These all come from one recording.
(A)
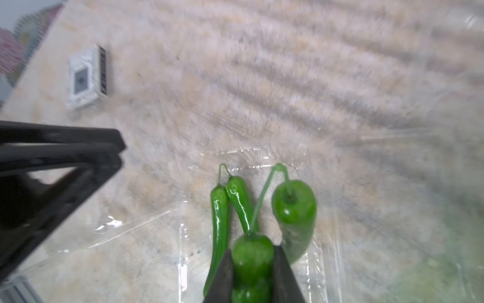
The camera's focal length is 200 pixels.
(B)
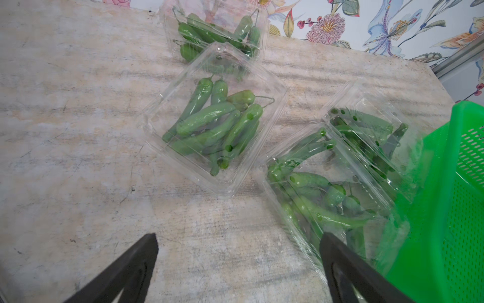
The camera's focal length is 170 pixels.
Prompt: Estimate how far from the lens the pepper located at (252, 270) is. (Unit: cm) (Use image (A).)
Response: 7.9cm

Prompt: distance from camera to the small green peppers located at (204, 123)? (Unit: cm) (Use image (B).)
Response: 21.8cm

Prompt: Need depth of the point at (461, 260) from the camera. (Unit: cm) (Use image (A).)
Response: 17.2cm

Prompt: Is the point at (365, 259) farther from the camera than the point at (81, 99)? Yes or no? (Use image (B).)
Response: no

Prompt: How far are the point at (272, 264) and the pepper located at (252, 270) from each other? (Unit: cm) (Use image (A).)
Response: 1.0cm

